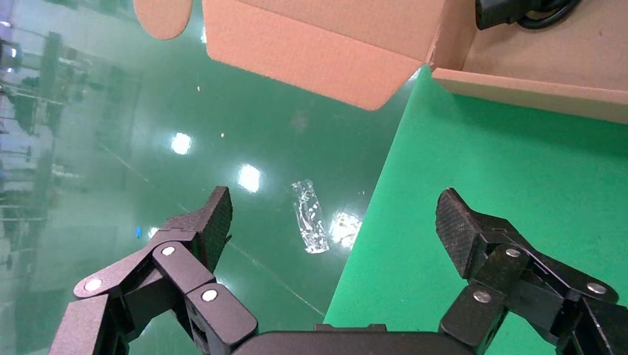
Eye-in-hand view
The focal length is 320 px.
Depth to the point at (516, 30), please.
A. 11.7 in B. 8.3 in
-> B
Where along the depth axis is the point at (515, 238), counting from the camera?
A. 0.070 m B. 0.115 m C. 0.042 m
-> B
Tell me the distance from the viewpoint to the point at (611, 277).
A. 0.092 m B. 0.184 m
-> B
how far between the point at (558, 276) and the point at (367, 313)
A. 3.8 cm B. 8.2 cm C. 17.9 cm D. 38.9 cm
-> C
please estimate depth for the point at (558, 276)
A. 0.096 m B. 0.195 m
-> A
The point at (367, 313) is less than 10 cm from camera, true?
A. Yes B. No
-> B
